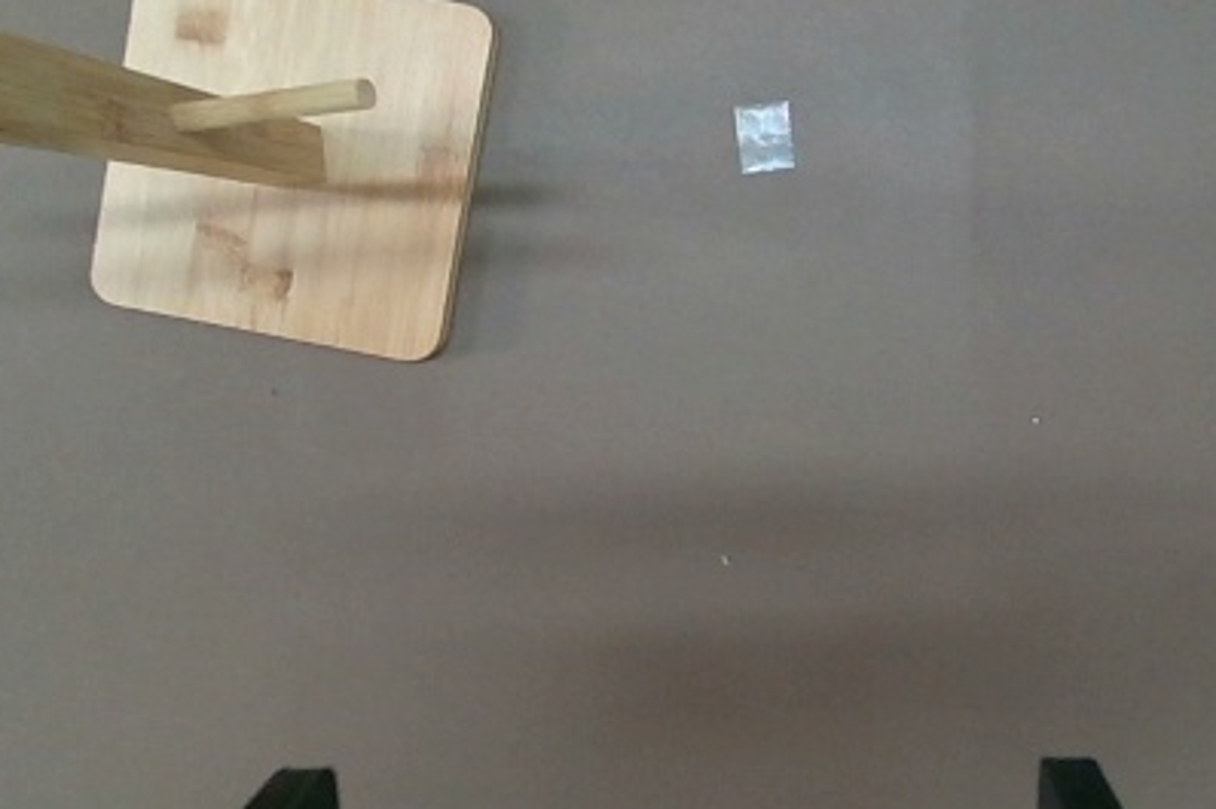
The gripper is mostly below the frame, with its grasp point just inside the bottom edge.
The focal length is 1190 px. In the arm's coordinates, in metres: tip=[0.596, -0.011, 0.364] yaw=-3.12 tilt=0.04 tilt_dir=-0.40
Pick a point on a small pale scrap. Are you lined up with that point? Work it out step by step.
Small pale scrap: pixel (765, 129)
Going straight down, the gripper lands at: (776, 422)
Offset right in the picture ~ -0.002 m
Offset up in the picture ~ 0.129 m
Picture right, in the arm's axes = (cos(yaw), sin(yaw)) = (cos(-3.12), sin(-3.12)) = (-1.000, -0.022)
Picture up, in the arm's axes = (-sin(yaw), cos(yaw)) = (0.022, -1.000)
Move = offset right * picture right + offset up * picture up = -0.002 * (-1.000, -0.022) + 0.129 * (0.022, -1.000) = (0.005, -0.129) m
Goal = tip + move = (0.596, -0.011) + (0.005, -0.129) = (0.601, -0.140) m
Distance to move = sqrt(0.005**2 + (-0.129)**2) = 0.129 m
Lined up (within 0.02 m)? 0.129 >= 0.02, so no
